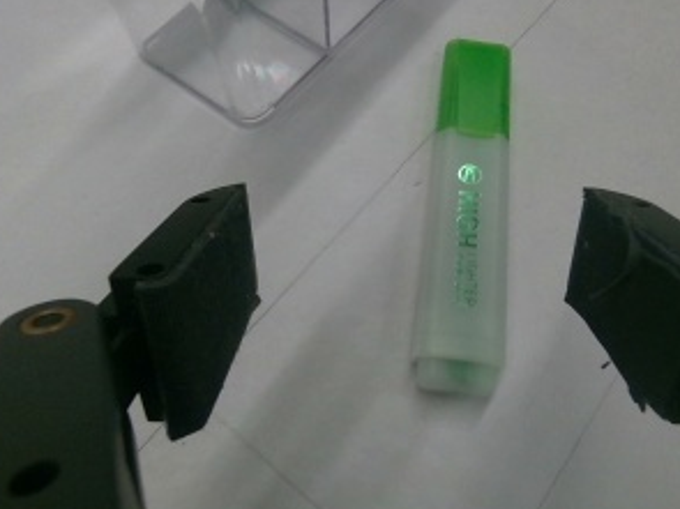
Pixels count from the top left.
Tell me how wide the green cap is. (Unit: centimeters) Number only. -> 2.2
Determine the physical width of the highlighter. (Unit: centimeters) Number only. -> 2.3
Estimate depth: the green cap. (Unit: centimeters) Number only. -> 16.2
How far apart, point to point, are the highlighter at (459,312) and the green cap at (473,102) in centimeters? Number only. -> 7.1
